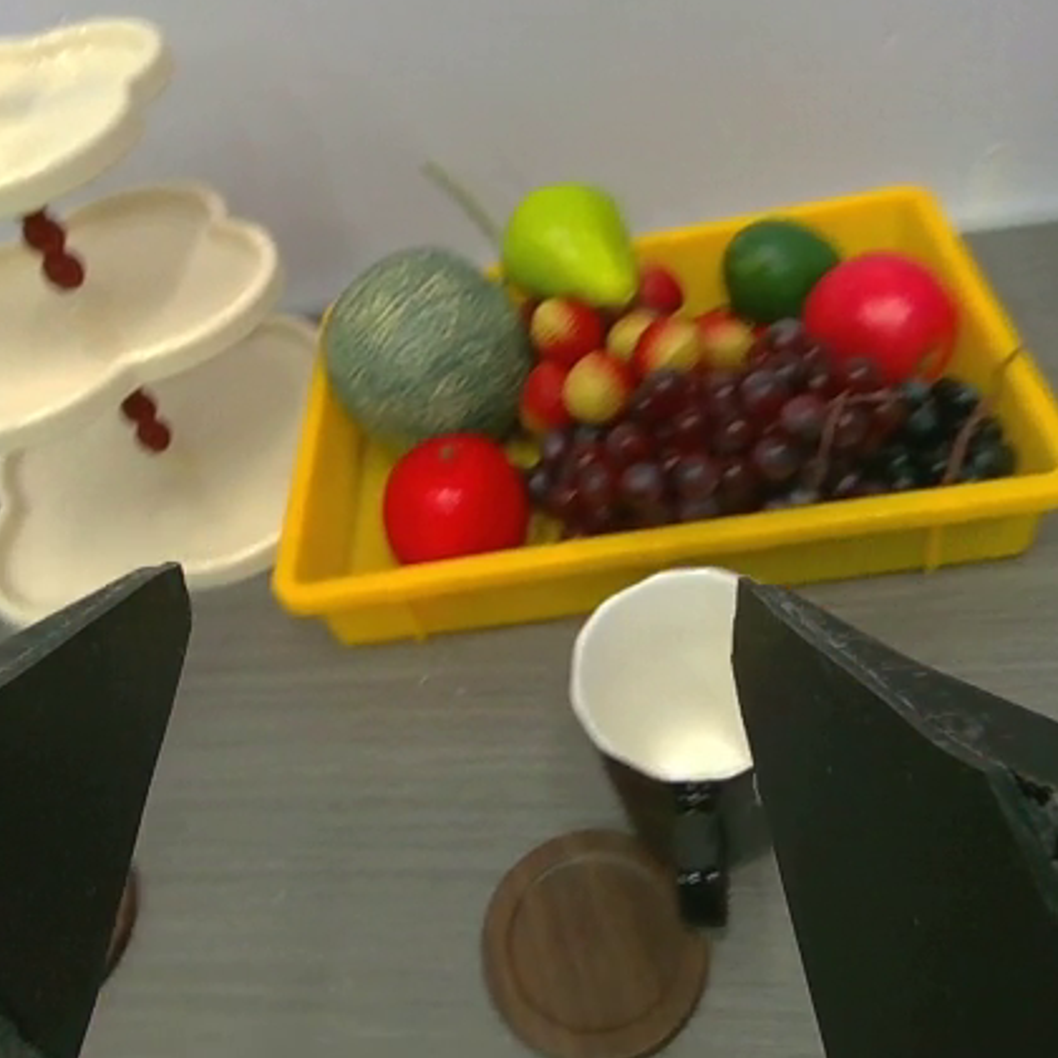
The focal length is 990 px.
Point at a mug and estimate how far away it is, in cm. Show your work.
Position in the image: (651, 671)
Opposite edges: (650, 577), (673, 868)
Size in pixels = √((673 − 650)² + (868 − 577)²) = 292 px
True size ≈ 10.2 cm
Depth = focal length × true size / size in pixels = 990 × 10.2 / 292 = 34.6 cm
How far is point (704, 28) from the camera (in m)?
0.594
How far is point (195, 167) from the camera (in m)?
0.704
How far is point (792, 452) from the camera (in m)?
0.427
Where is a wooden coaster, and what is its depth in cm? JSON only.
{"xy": [595, 963], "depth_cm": 37.8}
